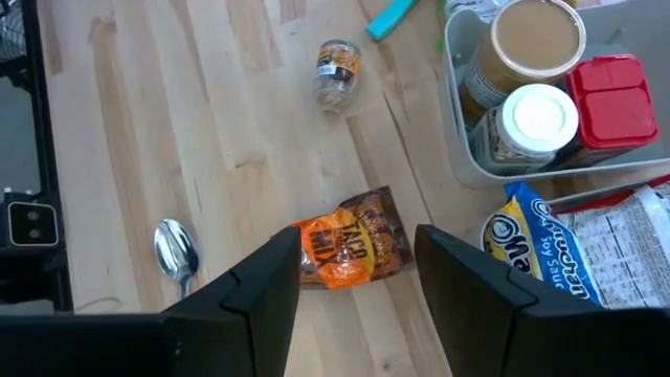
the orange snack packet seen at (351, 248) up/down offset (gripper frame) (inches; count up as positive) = -4
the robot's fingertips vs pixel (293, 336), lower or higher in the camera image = higher
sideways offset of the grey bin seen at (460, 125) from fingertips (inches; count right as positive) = 3
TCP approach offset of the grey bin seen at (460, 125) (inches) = 6
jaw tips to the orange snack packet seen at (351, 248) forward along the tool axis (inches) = 7
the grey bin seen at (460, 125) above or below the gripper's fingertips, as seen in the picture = above
